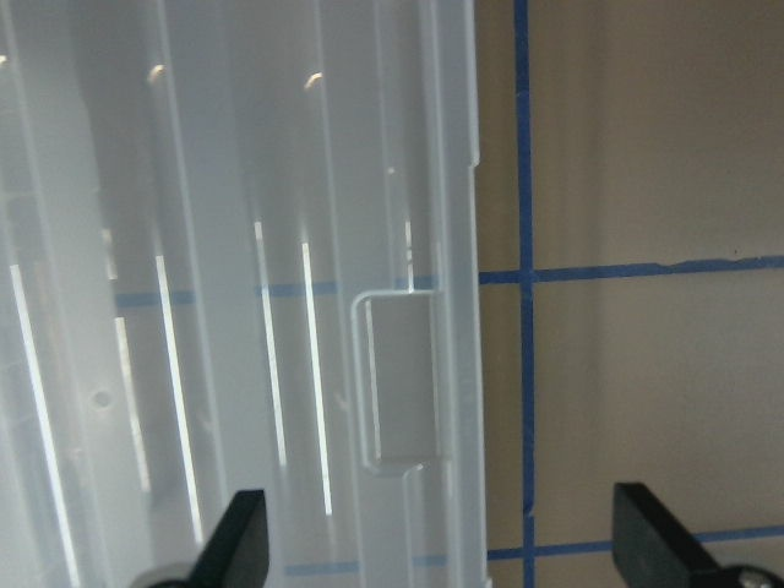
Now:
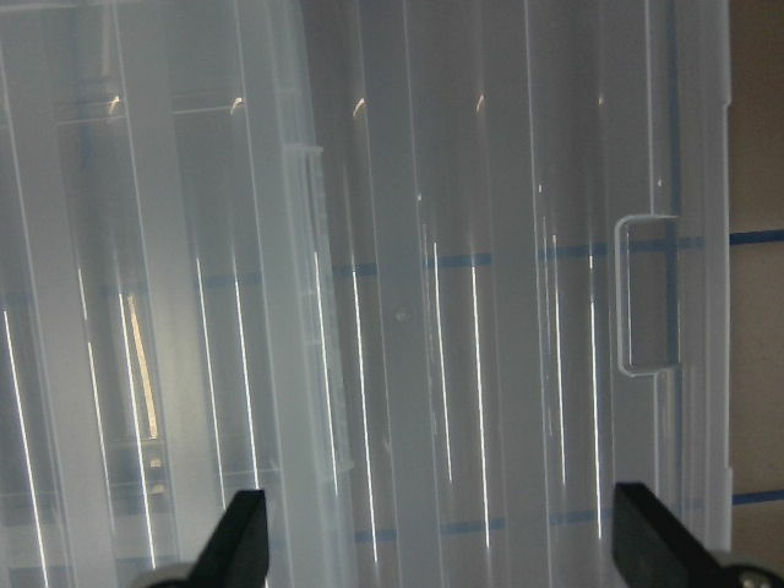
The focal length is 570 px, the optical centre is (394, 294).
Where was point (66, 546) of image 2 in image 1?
out of view
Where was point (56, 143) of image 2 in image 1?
out of view
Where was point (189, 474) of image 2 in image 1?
out of view
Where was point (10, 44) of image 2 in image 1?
out of view
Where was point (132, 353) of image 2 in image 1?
out of view
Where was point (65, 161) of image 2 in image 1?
out of view
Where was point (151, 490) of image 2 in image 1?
out of view
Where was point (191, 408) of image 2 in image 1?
out of view
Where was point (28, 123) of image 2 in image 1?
out of view
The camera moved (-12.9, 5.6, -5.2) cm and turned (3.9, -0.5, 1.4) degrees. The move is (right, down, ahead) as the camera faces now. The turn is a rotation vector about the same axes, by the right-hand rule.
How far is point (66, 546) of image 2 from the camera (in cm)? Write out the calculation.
Match in image 1: out of view, so can't triangulate
Depth by eye ≈ 48.0 cm
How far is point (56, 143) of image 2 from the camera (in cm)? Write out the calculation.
Match in image 1: out of view, so can't triangulate
Depth by eye ≈ 44.7 cm
